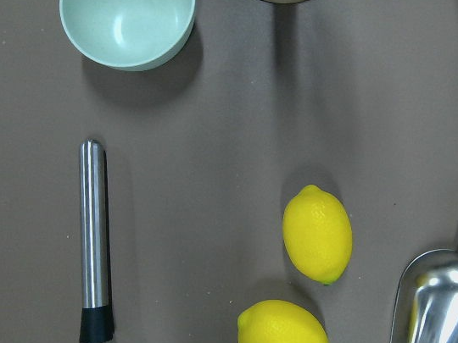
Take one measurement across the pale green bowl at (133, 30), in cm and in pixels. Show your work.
Physical size ≈ 12.3 cm
Edges: (64, 29), (191, 29)
Apparent size = 191 - 64 = 127 px
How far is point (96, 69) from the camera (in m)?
0.43
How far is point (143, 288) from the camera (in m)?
0.41
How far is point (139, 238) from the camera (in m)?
0.41
